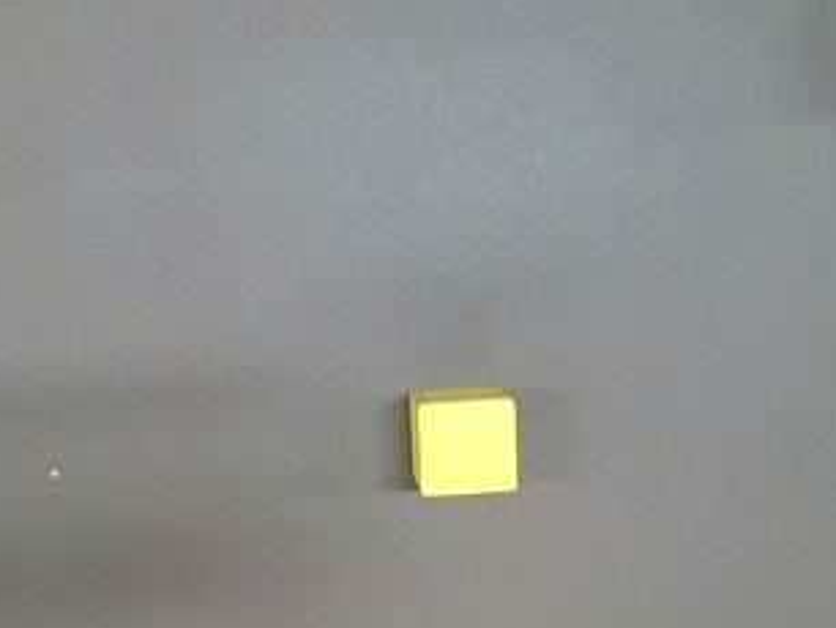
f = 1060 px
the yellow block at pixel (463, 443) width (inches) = 2.2
